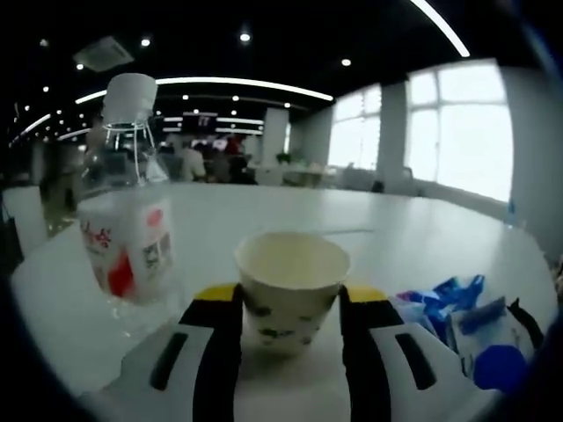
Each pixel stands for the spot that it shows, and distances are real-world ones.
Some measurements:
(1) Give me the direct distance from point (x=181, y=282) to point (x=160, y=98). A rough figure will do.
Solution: Just about 5.81 m.
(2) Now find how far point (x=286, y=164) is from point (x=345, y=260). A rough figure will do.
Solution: Somewhere around 3.54 m.
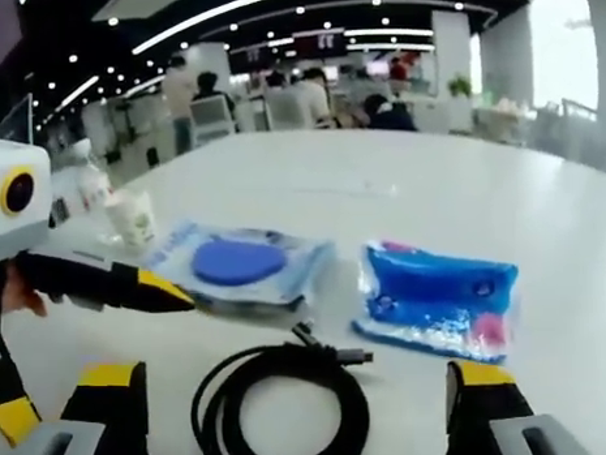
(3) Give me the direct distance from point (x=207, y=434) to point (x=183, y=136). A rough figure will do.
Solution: Just about 3.65 m.
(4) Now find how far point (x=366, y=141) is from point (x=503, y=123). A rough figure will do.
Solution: Somewhere around 2.67 m.
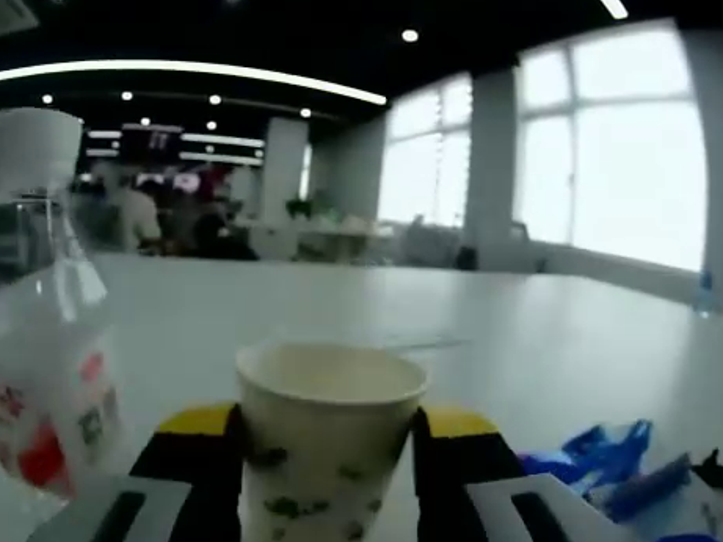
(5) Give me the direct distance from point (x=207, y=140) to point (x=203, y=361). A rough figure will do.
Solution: Just about 5.57 m.
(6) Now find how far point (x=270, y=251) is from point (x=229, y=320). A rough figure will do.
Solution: Somewhere around 2.62 m.
